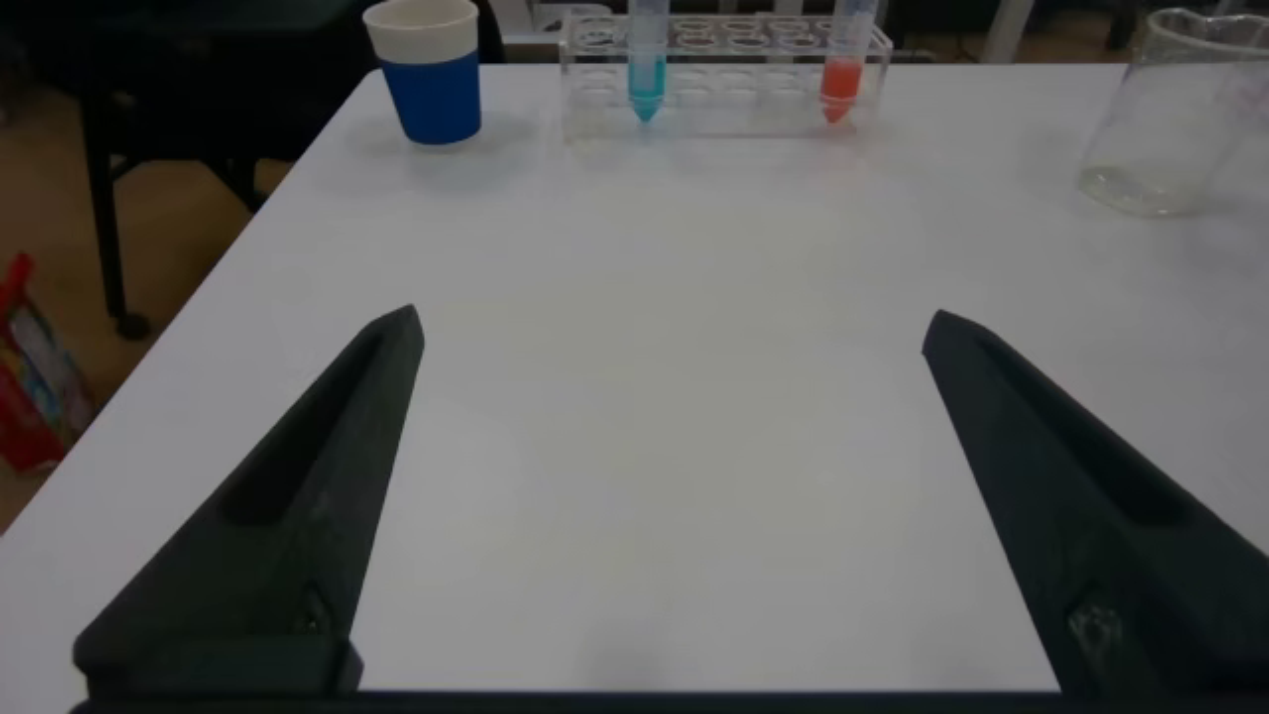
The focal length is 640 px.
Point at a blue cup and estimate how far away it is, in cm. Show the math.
Location: (421, 30)
Edges: (385, 73), (478, 70)
Size in the image = √((478 − 385)² + (73 − 70)²) = 93 px
True size ≈ 6.4 cm
Distance from the camera = focal length × true size / size in the image = 640 × 6.4 / 93 = 44.0 cm
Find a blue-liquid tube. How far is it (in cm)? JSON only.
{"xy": [645, 42], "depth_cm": 45.0}
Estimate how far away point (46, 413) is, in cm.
107.7
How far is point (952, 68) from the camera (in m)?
0.604
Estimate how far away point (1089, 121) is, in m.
0.522
